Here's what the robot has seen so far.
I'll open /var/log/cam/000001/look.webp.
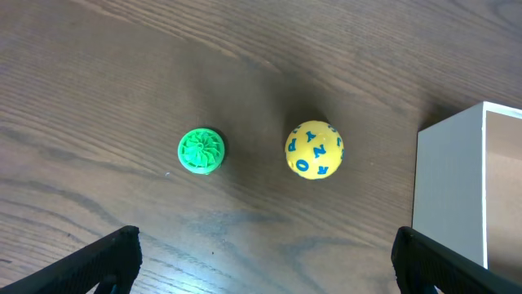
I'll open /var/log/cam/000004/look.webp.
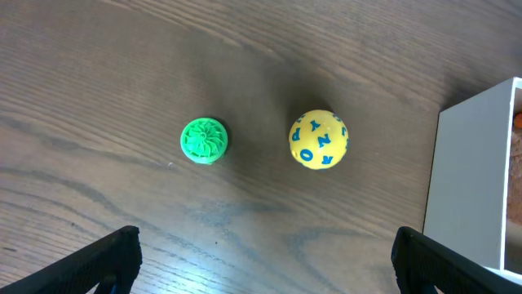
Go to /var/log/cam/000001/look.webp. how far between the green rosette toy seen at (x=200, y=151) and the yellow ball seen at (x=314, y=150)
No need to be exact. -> ~12cm
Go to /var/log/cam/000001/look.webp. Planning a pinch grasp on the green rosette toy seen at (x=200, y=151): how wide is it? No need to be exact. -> ~5cm
